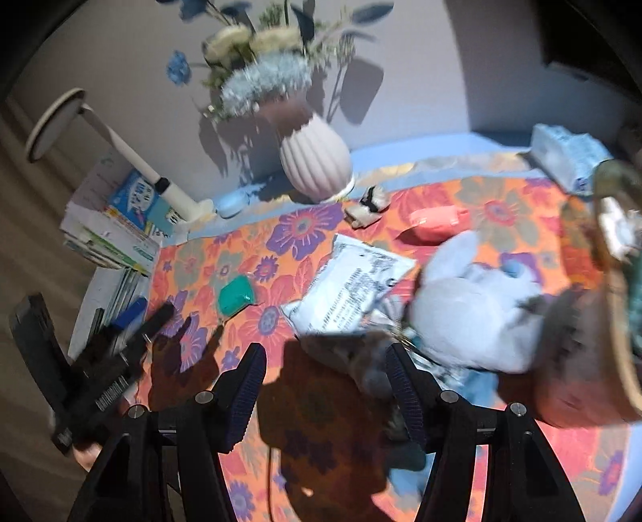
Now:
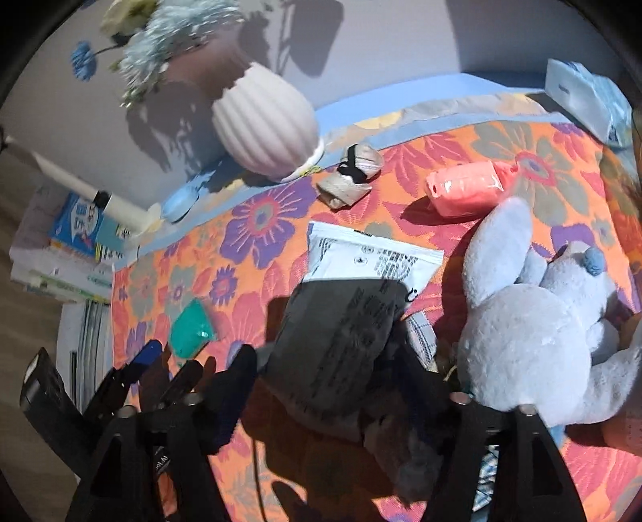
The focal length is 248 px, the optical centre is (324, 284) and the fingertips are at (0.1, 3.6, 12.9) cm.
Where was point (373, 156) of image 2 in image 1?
[385, 196]
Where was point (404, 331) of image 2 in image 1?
[384, 303]
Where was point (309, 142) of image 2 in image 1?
[344, 179]
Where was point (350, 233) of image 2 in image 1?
[360, 243]
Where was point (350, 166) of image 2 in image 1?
[368, 201]
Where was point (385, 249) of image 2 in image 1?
[378, 252]
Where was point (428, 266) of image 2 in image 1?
[403, 266]
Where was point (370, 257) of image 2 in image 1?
[368, 254]
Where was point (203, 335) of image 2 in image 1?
[247, 298]
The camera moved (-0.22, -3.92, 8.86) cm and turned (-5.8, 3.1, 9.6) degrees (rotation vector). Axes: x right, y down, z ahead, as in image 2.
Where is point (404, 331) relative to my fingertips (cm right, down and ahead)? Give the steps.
Same point in image 1: (384, 303)
Lens distortion: small
With the camera's turn undone = (384, 303) rotated by (5.8, -3.1, -9.6) degrees = (370, 269)
Parallax in y = 269 - 331 = -62 px
Pixels from centre = 269 - 284 = -15 px
Depth = (focal length * move down - pixels from centre * move ahead) / parallax = (248 * (-3.92) - (-15) * 8.86) / (-62) = (-972.16 - (-132.9)) / (-62) = -839.26 / (-62) = 13.5 cm
Right of the camera ~ 4.6 cm
Down from the camera ~ 2.6 cm
From the fingertips = (right, down, depth) - fingertips = (4.6, 2.6, 13.5) - (0.1, 3.6, 12.9) = (4.5, -1.0, 0.6) cm
Between the fingers? maybe
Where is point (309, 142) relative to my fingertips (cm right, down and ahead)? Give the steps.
Same point in image 1: (344, 179)
Lens distortion: too large to triangulate
Depth ~ 20.3 cm
Right of the camera ~ -1.4 cm
Down from the camera ~ -13.2 cm
From the fingertips = (right, down, depth) - fingertips = (-1.4, -13.2, 20.3) - (0.1, 3.6, 12.9) = (-1.5, -16.8, 7.4) cm
Between the fingers? no
